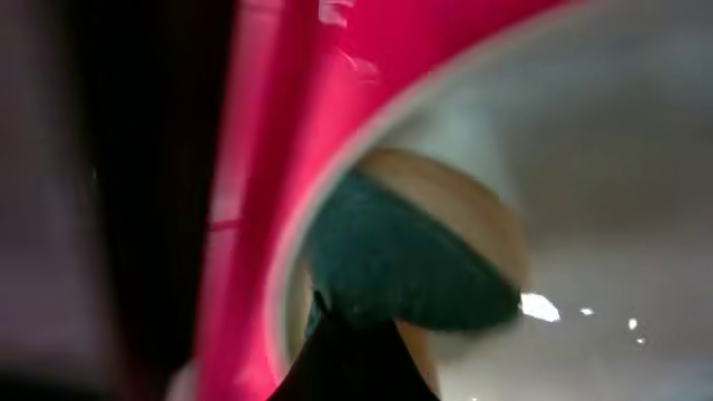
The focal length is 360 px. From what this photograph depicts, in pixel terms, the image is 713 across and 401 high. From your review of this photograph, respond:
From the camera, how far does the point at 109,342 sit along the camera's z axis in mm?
143

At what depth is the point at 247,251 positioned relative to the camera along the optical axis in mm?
110

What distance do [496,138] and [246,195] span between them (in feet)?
0.23

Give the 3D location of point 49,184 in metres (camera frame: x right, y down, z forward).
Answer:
(-0.096, -0.005, 0.112)

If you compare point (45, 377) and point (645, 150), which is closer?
point (645, 150)

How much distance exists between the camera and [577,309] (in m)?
0.11

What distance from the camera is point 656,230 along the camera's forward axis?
0.10 m

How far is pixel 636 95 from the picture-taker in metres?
0.09

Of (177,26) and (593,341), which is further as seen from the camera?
(593,341)

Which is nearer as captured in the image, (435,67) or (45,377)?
(435,67)

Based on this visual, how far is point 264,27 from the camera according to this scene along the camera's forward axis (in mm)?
87

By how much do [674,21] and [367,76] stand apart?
0.219 ft

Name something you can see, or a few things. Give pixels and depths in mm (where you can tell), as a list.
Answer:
- tray (279, 167): 99 mm
- plate (624, 212): 98 mm
- sponge (418, 262)

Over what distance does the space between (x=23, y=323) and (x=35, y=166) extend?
0.254ft

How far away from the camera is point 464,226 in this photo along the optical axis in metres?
0.10

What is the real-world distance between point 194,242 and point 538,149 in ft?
0.34

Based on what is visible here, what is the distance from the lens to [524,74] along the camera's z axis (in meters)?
0.09

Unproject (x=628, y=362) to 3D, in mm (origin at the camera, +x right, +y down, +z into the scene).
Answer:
(91, 54, 119)
